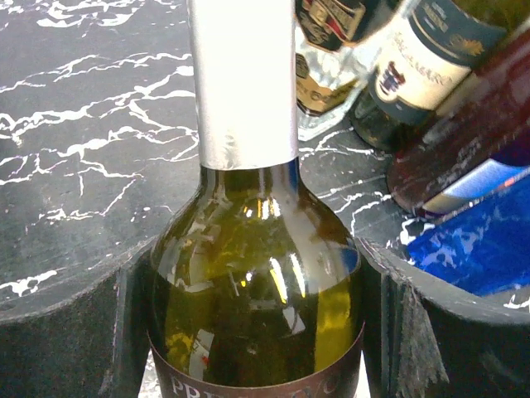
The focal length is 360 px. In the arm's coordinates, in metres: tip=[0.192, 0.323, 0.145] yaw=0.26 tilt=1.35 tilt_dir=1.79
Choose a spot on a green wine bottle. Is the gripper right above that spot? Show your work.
Green wine bottle: at (257, 315)
Going straight down, the gripper lands at: (261, 245)
Error right in the image ≈ -0.008 m
Error up in the image ≈ -0.036 m
Image right, in the arm's axes = (cos(yaw), sin(yaw)) = (cos(0.26), sin(0.26)) = (0.966, 0.257)
Image up, in the arm's axes = (-sin(yaw), cos(yaw)) = (-0.257, 0.966)
Move = error right · image right + error up · image up = -0.008 · (0.966, 0.257) + (-0.036) · (-0.257, 0.966) = (0.002, -0.037) m
New position = tip + move = (0.192, 0.323) + (0.002, -0.037) = (0.194, 0.286) m
Distance to move = √(0.002² + (-0.037)²) = 0.037 m
Lined up (within 0.02 m)? 0.037 ≥ 0.02, so no
